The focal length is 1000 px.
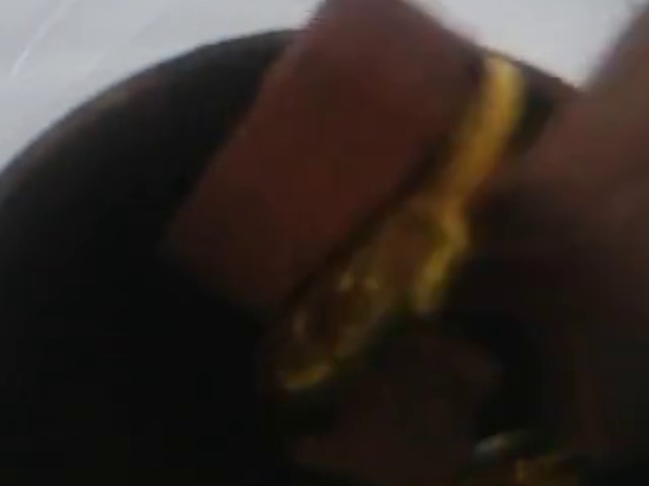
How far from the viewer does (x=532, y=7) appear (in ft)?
1.942

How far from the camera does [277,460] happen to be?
96 mm

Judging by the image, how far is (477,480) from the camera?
0.301 feet

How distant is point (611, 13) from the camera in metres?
0.604

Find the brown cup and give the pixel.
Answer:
(64, 454)

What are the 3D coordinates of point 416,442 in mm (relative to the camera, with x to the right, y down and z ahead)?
(8, 18, 94)

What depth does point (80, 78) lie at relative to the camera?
55.5 cm

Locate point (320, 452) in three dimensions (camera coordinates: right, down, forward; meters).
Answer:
(0.000, 0.020, 0.098)

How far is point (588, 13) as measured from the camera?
1.972 feet

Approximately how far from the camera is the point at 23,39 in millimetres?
541

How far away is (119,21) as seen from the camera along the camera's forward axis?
0.547 m
